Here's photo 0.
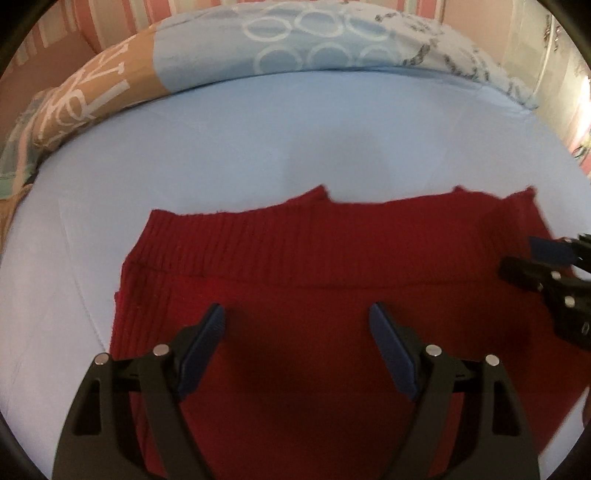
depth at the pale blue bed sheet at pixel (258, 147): 224 mm
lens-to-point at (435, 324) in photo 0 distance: 109 mm
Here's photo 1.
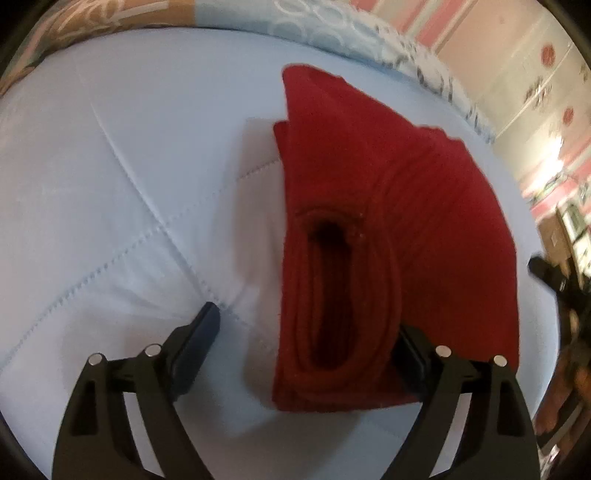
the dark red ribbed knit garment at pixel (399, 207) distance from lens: 120 mm
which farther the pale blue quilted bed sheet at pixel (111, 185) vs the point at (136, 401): The pale blue quilted bed sheet at pixel (111, 185)
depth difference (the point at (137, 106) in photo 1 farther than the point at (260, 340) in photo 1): 43 mm
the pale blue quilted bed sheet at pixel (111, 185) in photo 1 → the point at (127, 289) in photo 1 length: 83 mm
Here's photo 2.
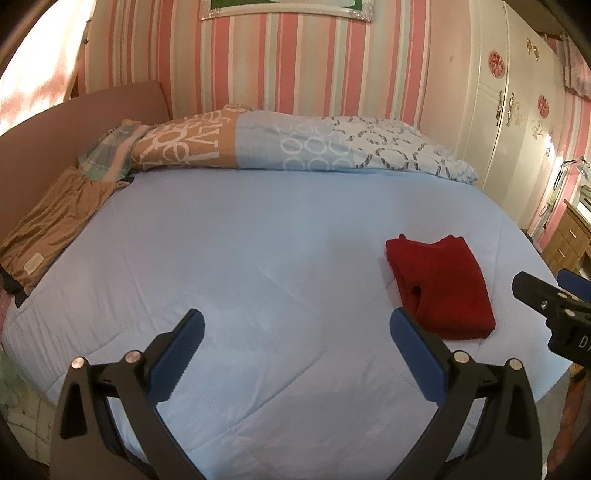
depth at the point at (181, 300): 397 mm
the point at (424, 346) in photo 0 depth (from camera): 70 mm
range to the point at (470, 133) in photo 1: 566 mm
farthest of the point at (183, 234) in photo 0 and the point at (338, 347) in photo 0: The point at (183, 234) in photo 0
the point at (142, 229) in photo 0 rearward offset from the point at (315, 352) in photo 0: 72 mm
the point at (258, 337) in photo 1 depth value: 121 mm
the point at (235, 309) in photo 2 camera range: 393 mm
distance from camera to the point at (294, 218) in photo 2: 631 mm
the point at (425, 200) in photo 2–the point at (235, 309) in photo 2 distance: 780 mm
